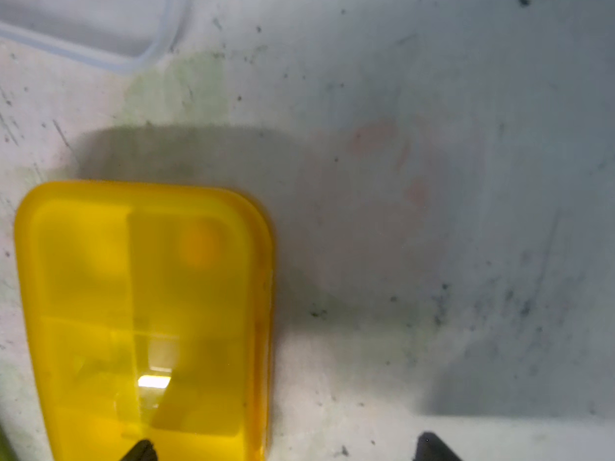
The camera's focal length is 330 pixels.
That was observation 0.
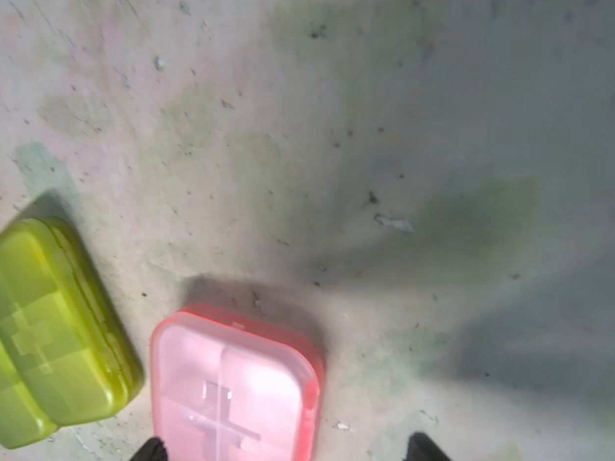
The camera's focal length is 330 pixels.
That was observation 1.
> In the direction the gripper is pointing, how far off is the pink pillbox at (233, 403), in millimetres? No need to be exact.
28 millimetres
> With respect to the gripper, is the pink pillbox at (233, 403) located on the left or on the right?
Left
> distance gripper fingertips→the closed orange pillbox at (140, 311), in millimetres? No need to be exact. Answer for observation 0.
53 millimetres
